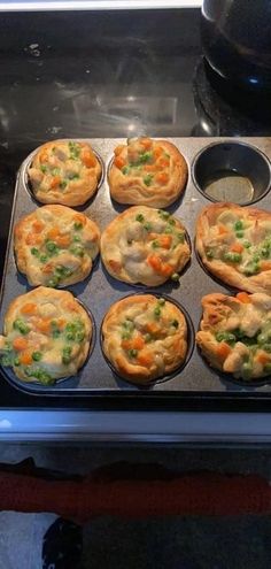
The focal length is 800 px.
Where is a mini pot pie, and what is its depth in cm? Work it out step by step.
Position in the image: (145, 338)
Edge pixels: (126, 297), (161, 377)
Apparent span = √((161 - 126)² + (377 - 297)²) = 87 px
Physical span ≈ 7.0 cm
Depth = focal length × physical span / apparent span = 800 × 7.0 / 87 = 64.4 cm
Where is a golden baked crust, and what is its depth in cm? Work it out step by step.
Position in the image: (145, 246)
Edge pixels: (101, 245), (188, 247)
Apparent span = √((188 - 101)² + (247 - 245)²) = 87 px
Physical span ≈ 7.3 cm
Depth = focal length × physical span / apparent span = 800 × 7.3 / 87 = 67.1 cm
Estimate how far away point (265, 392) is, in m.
0.62
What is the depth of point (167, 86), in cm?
79.4
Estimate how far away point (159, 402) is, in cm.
63.6
